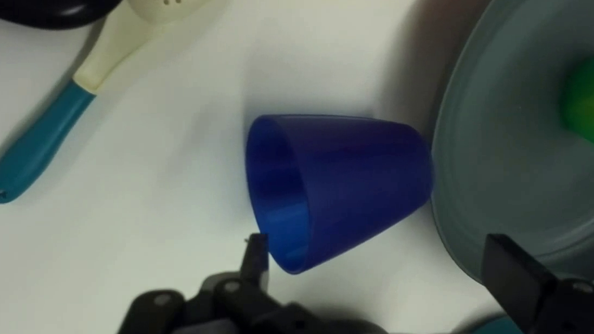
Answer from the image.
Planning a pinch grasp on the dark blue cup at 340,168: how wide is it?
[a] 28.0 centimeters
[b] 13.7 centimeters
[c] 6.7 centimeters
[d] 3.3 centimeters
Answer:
c
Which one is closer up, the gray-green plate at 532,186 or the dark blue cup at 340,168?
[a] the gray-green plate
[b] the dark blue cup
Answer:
b
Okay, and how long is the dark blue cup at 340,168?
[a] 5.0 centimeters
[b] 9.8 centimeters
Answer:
b
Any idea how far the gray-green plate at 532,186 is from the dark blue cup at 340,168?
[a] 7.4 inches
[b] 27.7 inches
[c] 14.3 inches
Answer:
a
